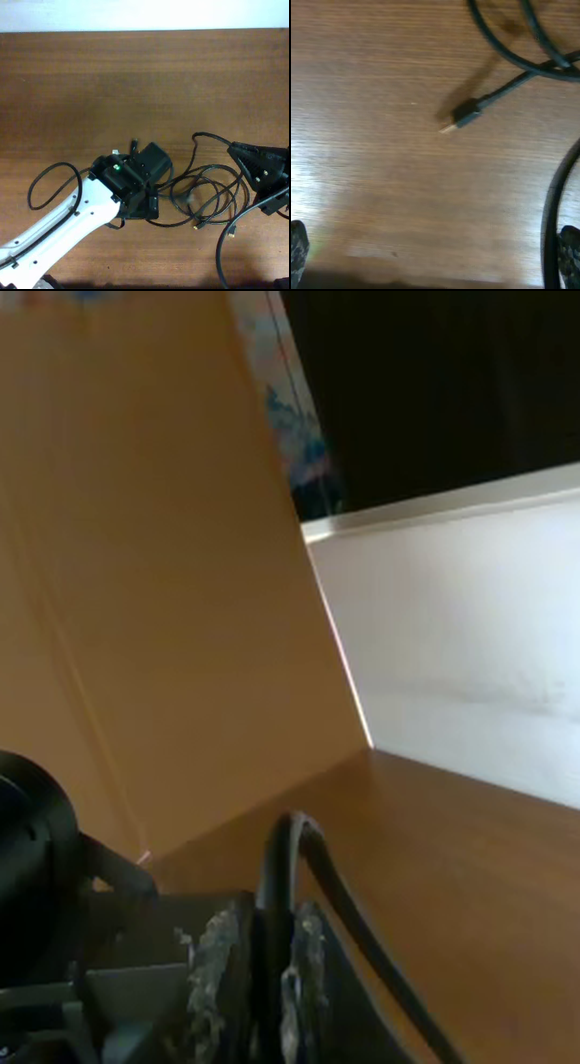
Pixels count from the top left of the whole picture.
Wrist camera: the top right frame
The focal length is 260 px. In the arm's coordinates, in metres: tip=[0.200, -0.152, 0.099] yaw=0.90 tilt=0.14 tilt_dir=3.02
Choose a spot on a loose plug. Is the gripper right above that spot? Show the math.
Loose plug: pixel (456, 120)
Where the gripper would land: (447, 141)
Offset right in the picture ~ 0.006 m
Offset up in the picture ~ 0.016 m
Picture right, in the arm's axes = (cos(yaw), sin(yaw)) = (cos(0.90), sin(0.90)) = (0.622, 0.783)
Picture up, in the arm's axes = (-sin(yaw), cos(yaw)) = (-0.783, 0.622)
Move = offset right * picture right + offset up * picture up = 0.006 * (0.622, 0.783) + 0.016 * (-0.783, 0.622) = (-0.009, 0.015) m
New position = tip + move = (0.200, -0.152) + (-0.009, 0.015) = (0.191, -0.137) m
Distance to move = sqrt((-0.009)**2 + 0.015**2) = 0.017 m
Lined up (within 0.02 m)? 0.017 < 0.02, so yes
